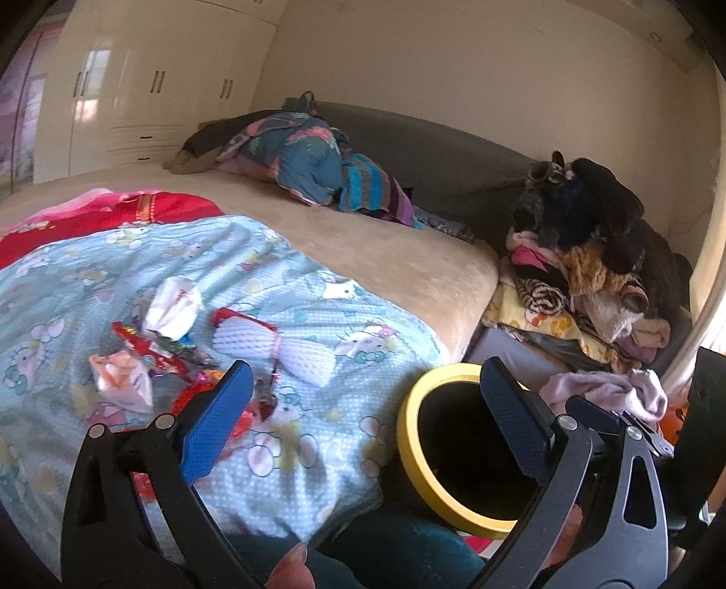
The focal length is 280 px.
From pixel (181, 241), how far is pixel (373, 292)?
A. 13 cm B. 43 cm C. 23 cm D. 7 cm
B
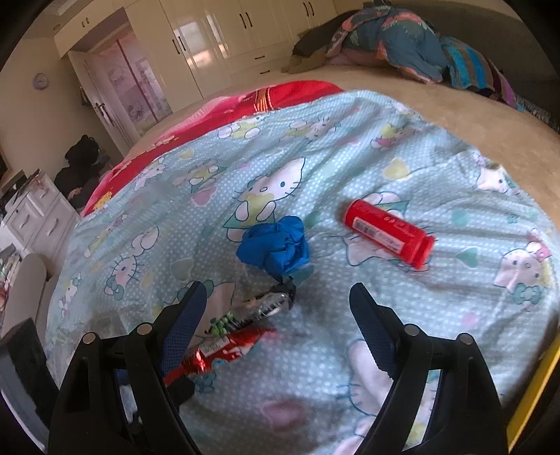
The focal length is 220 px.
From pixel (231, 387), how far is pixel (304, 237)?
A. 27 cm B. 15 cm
B
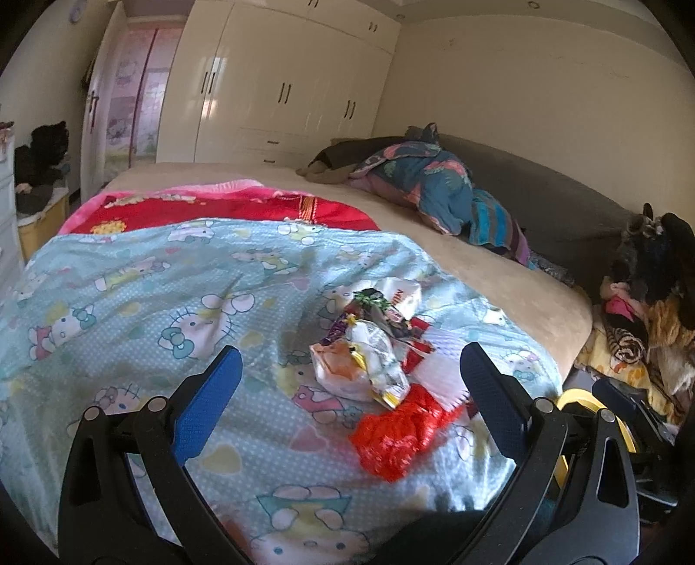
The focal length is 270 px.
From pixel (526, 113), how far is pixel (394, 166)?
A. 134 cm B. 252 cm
A
